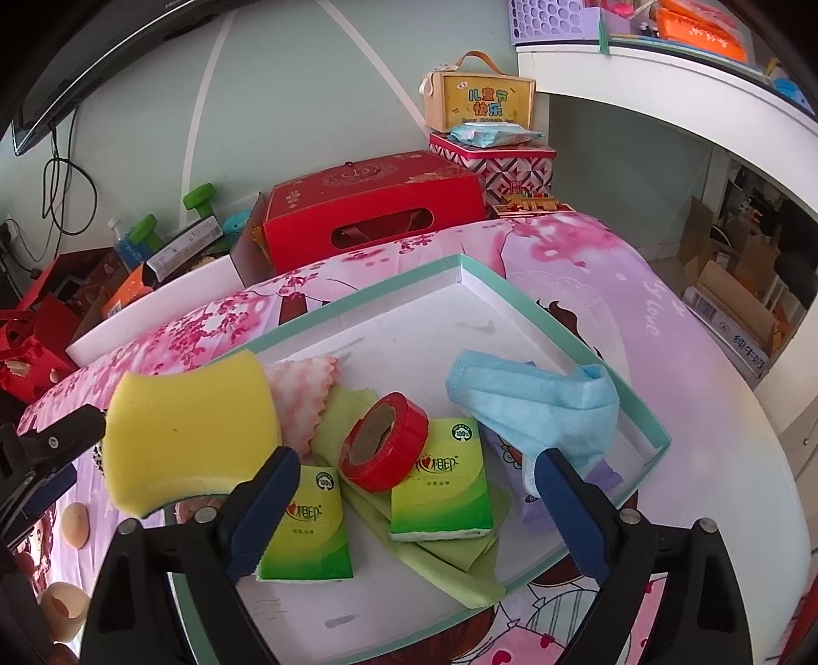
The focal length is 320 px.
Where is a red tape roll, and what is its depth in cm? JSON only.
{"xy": [386, 443], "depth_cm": 14.3}
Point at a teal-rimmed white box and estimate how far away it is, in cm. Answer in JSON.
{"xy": [509, 291], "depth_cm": 23.7}
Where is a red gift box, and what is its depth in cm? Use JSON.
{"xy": [373, 215], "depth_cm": 41.2}
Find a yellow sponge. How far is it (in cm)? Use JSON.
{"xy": [189, 430], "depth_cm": 11.3}
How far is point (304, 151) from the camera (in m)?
0.512
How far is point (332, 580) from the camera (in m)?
0.121
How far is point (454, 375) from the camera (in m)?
0.170
